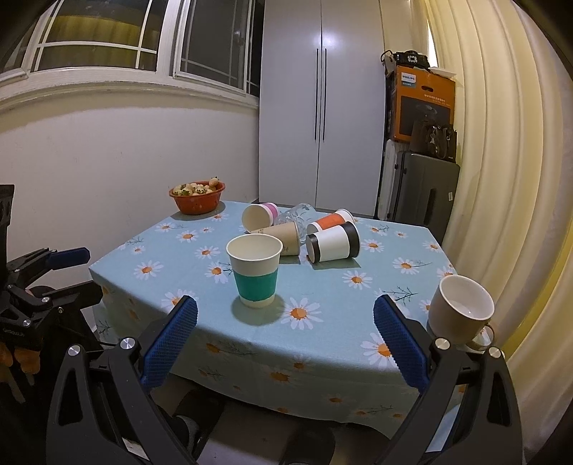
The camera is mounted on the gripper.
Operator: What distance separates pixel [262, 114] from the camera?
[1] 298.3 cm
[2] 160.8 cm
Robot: 2
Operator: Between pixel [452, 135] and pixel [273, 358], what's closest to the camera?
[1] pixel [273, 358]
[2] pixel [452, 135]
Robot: 1
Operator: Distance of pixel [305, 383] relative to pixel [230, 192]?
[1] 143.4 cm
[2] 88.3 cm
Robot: 1
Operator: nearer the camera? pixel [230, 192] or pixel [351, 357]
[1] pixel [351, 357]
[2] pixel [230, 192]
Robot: 1
